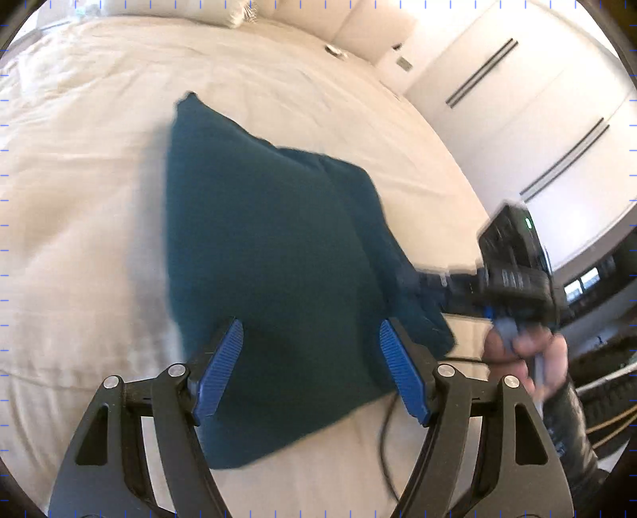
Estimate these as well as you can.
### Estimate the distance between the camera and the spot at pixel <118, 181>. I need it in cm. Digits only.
23.1

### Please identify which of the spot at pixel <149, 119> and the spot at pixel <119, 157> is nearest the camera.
spot at pixel <119, 157>

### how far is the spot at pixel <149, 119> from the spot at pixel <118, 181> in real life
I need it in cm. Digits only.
16.0

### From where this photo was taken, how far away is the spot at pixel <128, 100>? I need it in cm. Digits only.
29.8

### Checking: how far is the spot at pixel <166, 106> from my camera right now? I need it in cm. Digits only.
33.9

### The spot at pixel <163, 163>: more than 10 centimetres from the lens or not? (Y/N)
Y

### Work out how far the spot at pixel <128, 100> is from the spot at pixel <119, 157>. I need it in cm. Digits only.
19.3

